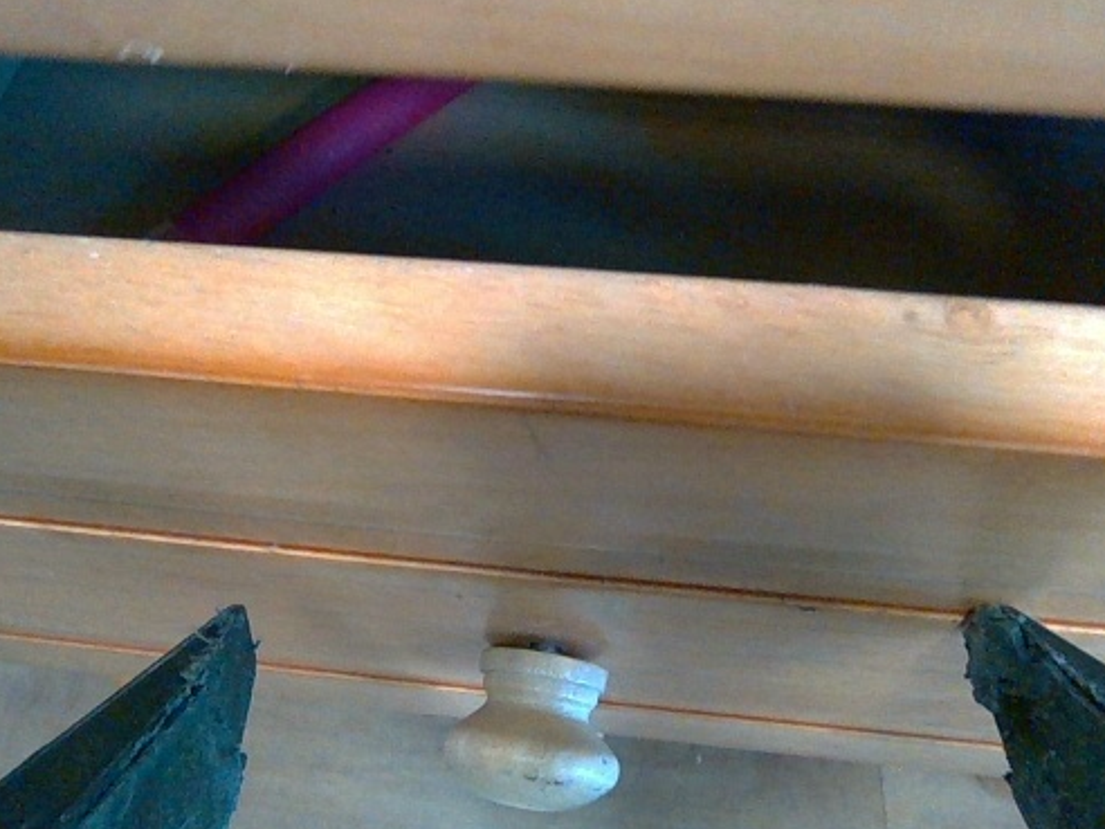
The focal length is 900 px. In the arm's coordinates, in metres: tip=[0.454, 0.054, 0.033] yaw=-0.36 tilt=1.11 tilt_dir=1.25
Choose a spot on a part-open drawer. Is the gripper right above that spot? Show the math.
Part-open drawer: pixel (528, 351)
Going straight down, the gripper lands at: (599, 629)
Gap right in the picture: about -0.006 m
Gap up in the picture: about 0.006 m
Picture right, in the arm's axes = (cos(yaw), sin(yaw)) = (cos(-0.36), sin(-0.36)) = (0.936, -0.352)
Picture up, in the arm's axes = (-sin(yaw), cos(yaw)) = (0.352, 0.936)
Move = gap right * picture right + gap up * picture up = -0.006 * (0.936, -0.352) + 0.006 * (0.352, 0.936) = (-0.004, 0.008) m
New position = tip + move = (0.454, 0.054) + (-0.004, 0.008) = (0.450, 0.062) m
Distance to move = sqrt((-0.004)^2 + 0.008^2) = 0.009 m
Lined up (within 0.02 m)? 0.009 < 0.02, so yes
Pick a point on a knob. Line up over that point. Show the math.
Knob: pixel (531, 729)
Going straight down, the gripper lands at: (599, 629)
Gap right in the picture: about -0.010 m
Gap up in the picture: about -0.006 m
Picture right, in the arm's axes = (cos(yaw), sin(yaw)) = (cos(-0.36), sin(-0.36)) = (0.936, -0.352)
Picture up, in the arm's axes = (-sin(yaw), cos(yaw)) = (0.352, 0.936)
Move = gap right * picture right + gap up * picture up = -0.010 * (0.936, -0.352) + (-0.006) * (0.352, 0.936) = (-0.011, -0.002) m
New position = tip + move = (0.454, 0.054) + (-0.011, -0.002) = (0.443, 0.052) m
Distance to move = sqrt((-0.011)^2 + (-0.002)^2) = 0.011 m
Lined up before the move (within 0.02 m)? 0.011 < 0.02, so yes
